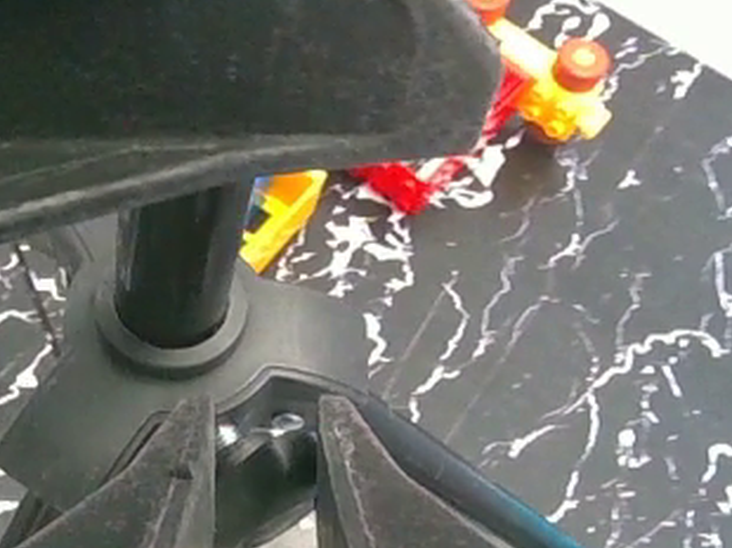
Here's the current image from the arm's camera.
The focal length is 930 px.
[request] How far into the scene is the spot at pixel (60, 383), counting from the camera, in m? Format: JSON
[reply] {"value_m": 0.147}
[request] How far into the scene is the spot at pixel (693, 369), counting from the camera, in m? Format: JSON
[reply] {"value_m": 0.480}
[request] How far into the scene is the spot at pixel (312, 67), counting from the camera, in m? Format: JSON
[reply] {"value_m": 0.088}
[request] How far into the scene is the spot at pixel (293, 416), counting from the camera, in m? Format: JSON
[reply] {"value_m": 0.156}
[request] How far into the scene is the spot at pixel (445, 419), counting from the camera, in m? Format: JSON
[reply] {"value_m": 0.430}
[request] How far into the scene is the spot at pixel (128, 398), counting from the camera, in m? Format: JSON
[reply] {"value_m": 0.146}
